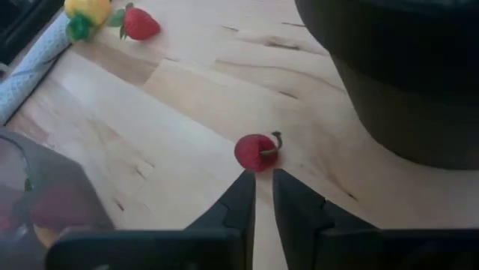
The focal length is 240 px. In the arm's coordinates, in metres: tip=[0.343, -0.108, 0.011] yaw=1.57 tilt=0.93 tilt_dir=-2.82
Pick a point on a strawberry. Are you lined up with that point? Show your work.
Strawberry: at (257, 150)
Where the gripper would land if it went straight down: (279, 193)
Offset right in the picture: about -0.008 m
Offset up in the picture: about 0.021 m
Picture right, in the arm's axes = (cos(yaw), sin(yaw)) = (cos(1.57), sin(1.57)) = (0.001, 1.000)
Picture up, in the arm's axes = (-sin(yaw), cos(yaw)) = (-1.000, 0.001)
Move = offset right * picture right + offset up * picture up = -0.008 * (0.001, 1.000) + 0.021 * (-1.000, 0.001) = (-0.021, -0.008) m
New position = tip + move = (0.343, -0.108) + (-0.021, -0.008) = (0.322, -0.116) m
Length of the move = sqrt((-0.021)^2 + (-0.008)^2) = 0.022 m
Lined up (within 0.02 m)? 0.022 >= 0.02, so no
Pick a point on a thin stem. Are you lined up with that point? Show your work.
Thin stem: at (277, 133)
Where the gripper would land if it went straight down: (279, 193)
Offset right in the picture: about 0.002 m
Offset up in the picture: about 0.036 m
Picture right, in the arm's axes = (cos(yaw), sin(yaw)) = (cos(1.57), sin(1.57)) = (0.001, 1.000)
Picture up, in the arm's axes = (-sin(yaw), cos(yaw)) = (-1.000, 0.001)
Move = offset right * picture right + offset up * picture up = 0.002 * (0.001, 1.000) + 0.036 * (-1.000, 0.001) = (-0.036, 0.002) m
New position = tip + move = (0.343, -0.108) + (-0.036, 0.002) = (0.307, -0.106) m
Length of the move = sqrt((-0.036)^2 + 0.002^2) = 0.036 m
Lined up (within 0.02 m)? 0.036 >= 0.02, so no
